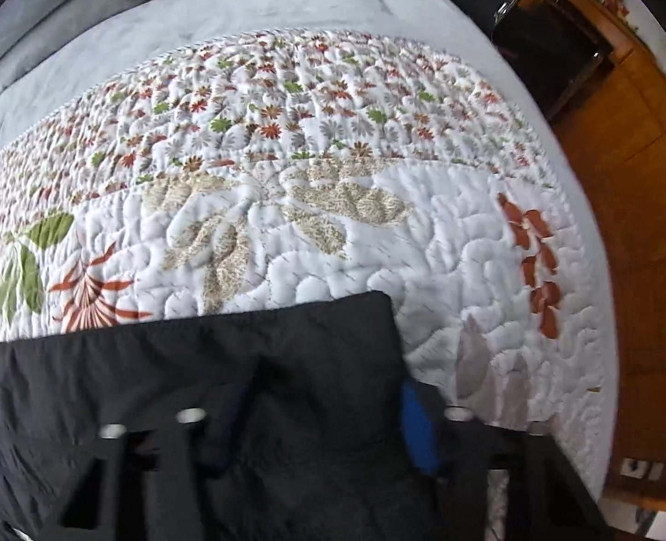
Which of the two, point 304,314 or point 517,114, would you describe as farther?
point 517,114

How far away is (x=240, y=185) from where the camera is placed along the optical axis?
0.506 feet

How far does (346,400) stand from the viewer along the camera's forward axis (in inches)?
4.93

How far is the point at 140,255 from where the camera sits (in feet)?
0.440

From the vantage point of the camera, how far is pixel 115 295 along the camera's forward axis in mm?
126

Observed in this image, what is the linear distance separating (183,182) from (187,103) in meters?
0.080

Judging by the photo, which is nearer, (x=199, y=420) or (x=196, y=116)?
(x=199, y=420)

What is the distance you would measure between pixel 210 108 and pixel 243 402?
0.193 metres

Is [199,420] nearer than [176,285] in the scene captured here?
Yes

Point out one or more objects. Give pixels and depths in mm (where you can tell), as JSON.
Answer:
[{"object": "pants", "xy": [232, 342], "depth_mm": 127}, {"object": "bedspread", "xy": [325, 249], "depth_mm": 151}, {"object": "grey sheet", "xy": [186, 27]}, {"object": "wooden floor", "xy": [639, 249]}]

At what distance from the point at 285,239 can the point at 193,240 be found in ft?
0.169

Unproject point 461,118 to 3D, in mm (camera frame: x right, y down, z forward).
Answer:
(114, -137, 207)

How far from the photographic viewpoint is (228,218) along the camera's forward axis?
5.81 inches

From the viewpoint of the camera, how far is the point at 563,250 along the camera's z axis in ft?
0.608

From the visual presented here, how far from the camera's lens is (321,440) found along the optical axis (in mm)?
115

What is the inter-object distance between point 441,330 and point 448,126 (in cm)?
16.6

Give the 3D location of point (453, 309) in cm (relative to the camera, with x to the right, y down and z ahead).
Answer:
(7.0, 2.2, 15.2)

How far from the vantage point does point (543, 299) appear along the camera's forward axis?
167mm
